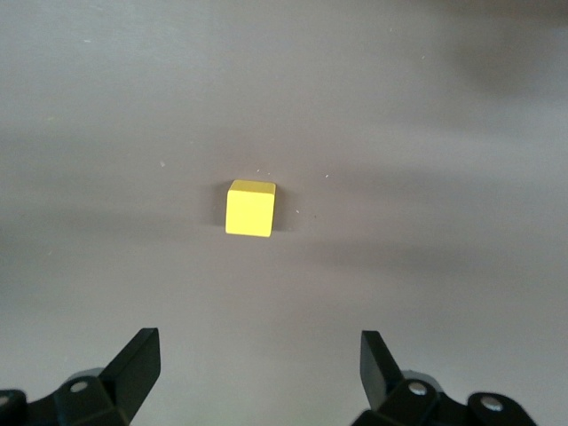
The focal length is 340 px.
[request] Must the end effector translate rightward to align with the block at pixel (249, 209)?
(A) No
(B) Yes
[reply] A
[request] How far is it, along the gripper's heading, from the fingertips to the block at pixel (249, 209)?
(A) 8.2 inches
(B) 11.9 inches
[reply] A
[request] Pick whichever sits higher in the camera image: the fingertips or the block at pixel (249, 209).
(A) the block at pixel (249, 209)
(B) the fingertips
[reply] A
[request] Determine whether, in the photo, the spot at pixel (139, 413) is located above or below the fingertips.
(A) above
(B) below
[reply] B
